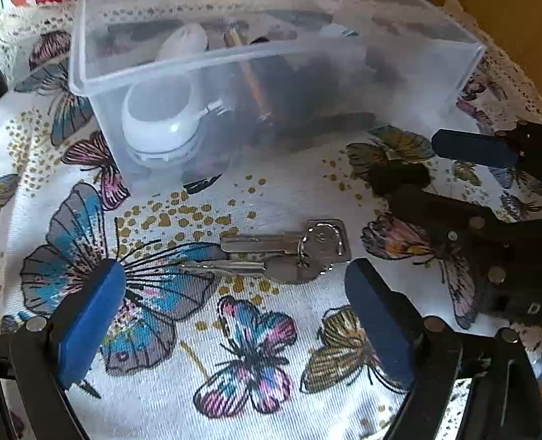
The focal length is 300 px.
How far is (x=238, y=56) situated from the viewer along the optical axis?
0.09m

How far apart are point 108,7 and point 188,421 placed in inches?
11.31

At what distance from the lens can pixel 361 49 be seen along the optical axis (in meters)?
0.11

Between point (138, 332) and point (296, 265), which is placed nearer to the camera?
point (138, 332)

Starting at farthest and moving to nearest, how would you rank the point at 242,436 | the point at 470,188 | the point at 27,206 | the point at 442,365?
1. the point at 470,188
2. the point at 27,206
3. the point at 242,436
4. the point at 442,365

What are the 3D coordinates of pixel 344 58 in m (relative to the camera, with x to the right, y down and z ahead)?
(0.032, -0.066, 0.109)

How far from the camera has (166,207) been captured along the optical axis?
13.3cm

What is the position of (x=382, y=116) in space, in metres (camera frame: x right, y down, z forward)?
(0.076, -0.067, 0.182)

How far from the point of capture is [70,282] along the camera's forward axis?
109 millimetres

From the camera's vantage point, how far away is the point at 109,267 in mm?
96

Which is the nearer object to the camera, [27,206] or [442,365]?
[442,365]

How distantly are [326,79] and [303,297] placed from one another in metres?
0.10

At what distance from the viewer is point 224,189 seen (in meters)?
0.14

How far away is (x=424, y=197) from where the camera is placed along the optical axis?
12.8 cm

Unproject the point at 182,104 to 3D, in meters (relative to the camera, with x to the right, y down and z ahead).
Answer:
(-0.031, -0.041, 0.097)

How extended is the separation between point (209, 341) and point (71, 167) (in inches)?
4.46

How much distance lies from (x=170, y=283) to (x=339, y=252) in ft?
0.26

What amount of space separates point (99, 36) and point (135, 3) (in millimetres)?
44

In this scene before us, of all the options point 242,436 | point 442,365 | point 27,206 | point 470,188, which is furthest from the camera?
point 470,188

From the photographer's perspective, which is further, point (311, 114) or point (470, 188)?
point (470, 188)

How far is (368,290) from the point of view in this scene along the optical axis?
0.10m

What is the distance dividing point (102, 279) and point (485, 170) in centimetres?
25.8

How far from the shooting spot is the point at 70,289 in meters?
0.11
